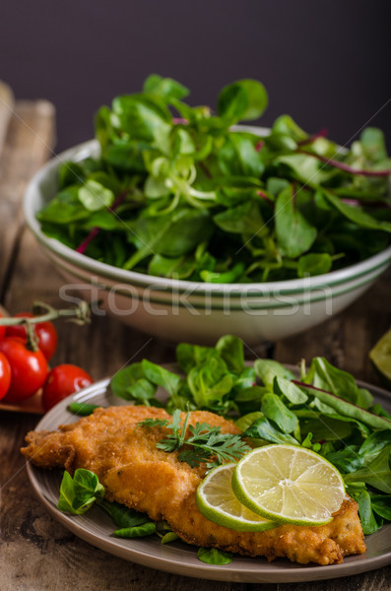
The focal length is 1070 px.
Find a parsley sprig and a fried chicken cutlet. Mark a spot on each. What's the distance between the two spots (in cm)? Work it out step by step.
Parsley sprig: at (198, 441), depth ≈ 52.7 cm
Fried chicken cutlet: at (177, 486), depth ≈ 49.9 cm
Gap in the image plane ≈ 1.9 cm
Depth gap = 52.7 - 49.9 = 2.8 cm
Distance = sqrt(gap in the image plane^2 + depth gap^2) = sqrt(1.9^2 + 2.8^2) = 3.4 cm
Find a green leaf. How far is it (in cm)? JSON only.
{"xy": [292, 226], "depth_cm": 65.0}
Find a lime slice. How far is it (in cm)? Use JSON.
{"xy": [289, 485], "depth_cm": 49.2}
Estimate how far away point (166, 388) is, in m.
0.593
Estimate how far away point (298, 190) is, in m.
0.665
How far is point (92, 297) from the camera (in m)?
0.664
